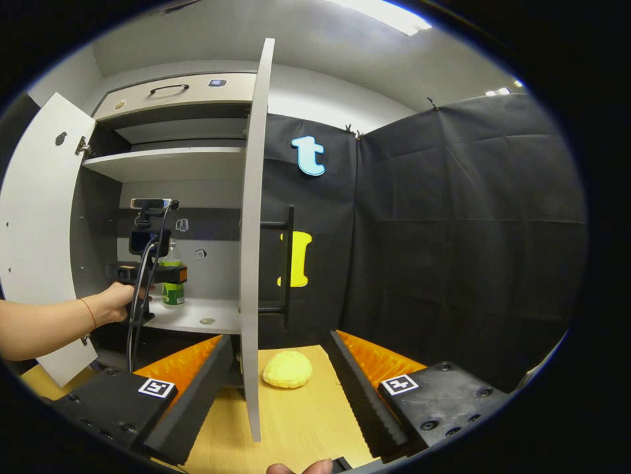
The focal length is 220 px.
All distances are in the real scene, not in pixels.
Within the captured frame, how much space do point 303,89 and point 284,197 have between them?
1.423 meters

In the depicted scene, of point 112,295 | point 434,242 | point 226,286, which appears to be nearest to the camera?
point 112,295

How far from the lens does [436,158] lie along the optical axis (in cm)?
80.6

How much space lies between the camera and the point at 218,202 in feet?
2.251

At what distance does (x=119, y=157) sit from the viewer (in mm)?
311

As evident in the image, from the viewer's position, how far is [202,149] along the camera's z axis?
396 millimetres

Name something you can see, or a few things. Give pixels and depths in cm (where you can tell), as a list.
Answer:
- tabletop [302, 421]
- yellow coaster [287, 368]: 57.0 cm

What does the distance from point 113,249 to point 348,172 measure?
131.0cm

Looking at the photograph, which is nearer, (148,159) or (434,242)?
(148,159)

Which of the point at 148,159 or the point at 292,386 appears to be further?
the point at 292,386

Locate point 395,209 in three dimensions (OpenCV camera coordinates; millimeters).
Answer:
(414, -157, 1024)

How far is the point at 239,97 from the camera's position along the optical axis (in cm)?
40.5

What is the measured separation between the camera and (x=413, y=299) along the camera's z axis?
2.875ft

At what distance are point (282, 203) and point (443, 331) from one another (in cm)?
104.8

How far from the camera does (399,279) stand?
963 millimetres

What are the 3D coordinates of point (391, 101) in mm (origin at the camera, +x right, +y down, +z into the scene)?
(1287, -2314, 2449)

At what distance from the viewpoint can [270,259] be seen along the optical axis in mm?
1045

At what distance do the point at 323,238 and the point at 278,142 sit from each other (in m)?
0.668
